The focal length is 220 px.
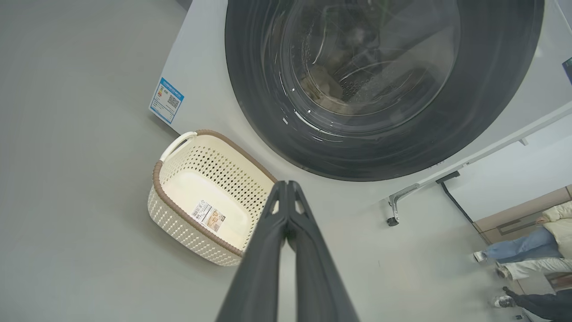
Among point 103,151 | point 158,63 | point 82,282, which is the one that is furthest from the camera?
point 158,63

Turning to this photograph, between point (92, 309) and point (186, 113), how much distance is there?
16.85 inches

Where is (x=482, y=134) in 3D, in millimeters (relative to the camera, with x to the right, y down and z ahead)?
(375, -43, 396)

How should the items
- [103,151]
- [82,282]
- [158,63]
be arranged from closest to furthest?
[82,282] < [103,151] < [158,63]

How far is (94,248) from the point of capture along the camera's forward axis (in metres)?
0.379

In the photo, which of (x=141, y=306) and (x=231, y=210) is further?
(x=231, y=210)

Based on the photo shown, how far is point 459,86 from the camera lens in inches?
13.89

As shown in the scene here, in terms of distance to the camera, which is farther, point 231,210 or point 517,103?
point 231,210

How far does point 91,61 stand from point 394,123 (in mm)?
806

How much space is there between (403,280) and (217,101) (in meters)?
1.141

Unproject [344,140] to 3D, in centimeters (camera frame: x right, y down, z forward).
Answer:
(13.0, -3.5, 47.0)

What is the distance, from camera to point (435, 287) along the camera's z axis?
3.989 ft

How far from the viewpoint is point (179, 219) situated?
383 millimetres

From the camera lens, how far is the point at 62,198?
1.271 feet

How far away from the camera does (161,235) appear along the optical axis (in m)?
0.464

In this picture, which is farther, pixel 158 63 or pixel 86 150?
pixel 158 63

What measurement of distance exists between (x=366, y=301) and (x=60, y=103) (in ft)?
3.538

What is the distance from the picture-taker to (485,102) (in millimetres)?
339

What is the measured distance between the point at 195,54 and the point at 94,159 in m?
0.317

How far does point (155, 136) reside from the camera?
1.920 feet

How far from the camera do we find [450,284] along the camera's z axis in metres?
1.397

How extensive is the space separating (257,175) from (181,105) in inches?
10.38

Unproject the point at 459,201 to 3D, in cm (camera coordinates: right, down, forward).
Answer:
(270.5, 68.9, 328.2)
